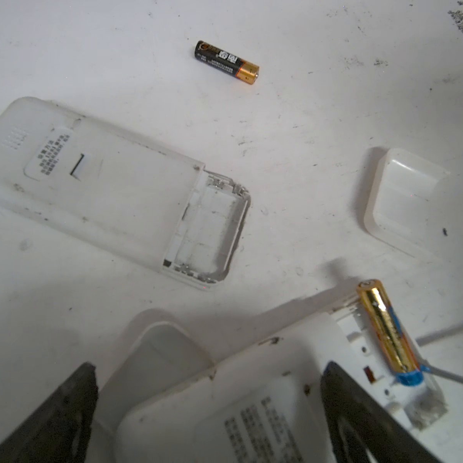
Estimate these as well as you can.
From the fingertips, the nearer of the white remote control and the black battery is the white remote control.
